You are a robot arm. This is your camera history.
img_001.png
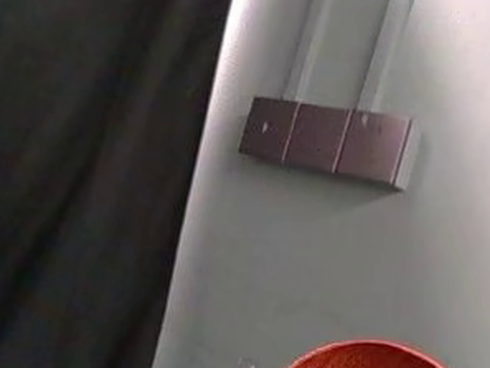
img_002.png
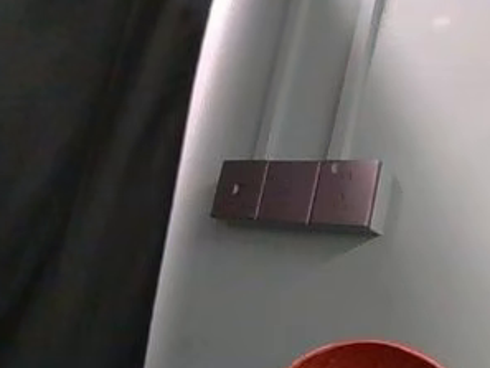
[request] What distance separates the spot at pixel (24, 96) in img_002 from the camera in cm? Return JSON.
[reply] {"estimate_cm": 87.9}
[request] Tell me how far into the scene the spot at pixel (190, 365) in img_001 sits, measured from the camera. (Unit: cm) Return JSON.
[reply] {"estimate_cm": 98.1}
